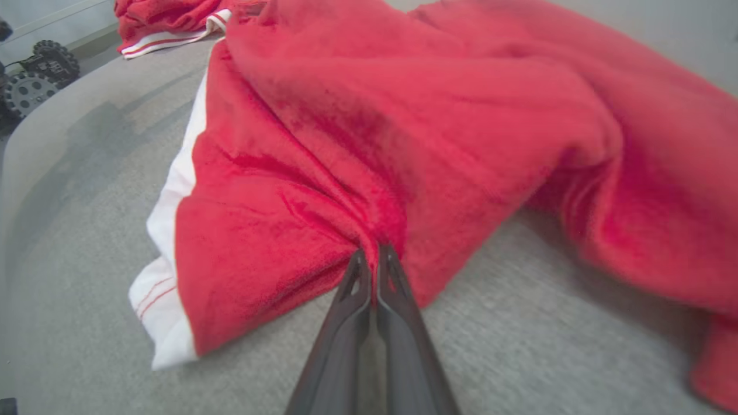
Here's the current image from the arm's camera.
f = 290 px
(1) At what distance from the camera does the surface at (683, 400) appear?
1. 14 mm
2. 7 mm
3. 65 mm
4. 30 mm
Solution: 3
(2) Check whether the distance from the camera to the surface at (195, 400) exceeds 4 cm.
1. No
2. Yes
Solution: 2
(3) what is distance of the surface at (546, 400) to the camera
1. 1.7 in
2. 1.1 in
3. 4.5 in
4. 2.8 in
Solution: 4
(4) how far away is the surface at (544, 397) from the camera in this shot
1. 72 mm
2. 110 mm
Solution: 1
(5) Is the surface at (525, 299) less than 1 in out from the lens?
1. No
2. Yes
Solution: 1
